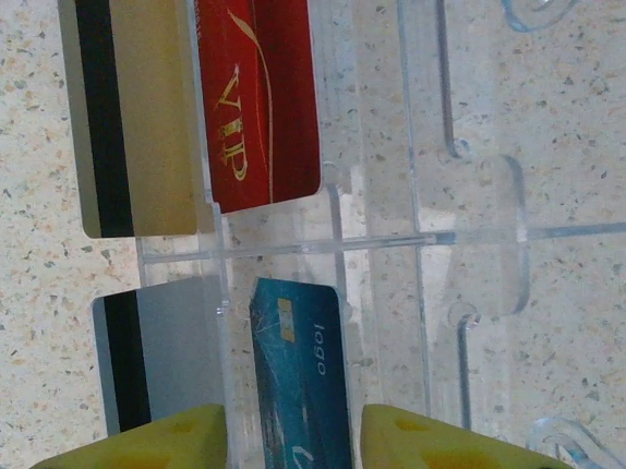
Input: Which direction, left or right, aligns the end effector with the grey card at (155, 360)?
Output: left
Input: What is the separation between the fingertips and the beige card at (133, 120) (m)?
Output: 0.093
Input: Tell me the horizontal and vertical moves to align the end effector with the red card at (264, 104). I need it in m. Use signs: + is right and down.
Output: [-0.007, -0.062]
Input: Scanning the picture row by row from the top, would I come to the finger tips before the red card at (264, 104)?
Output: no
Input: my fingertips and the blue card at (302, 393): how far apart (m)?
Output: 0.012
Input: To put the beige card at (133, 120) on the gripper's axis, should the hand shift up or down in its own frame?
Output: up
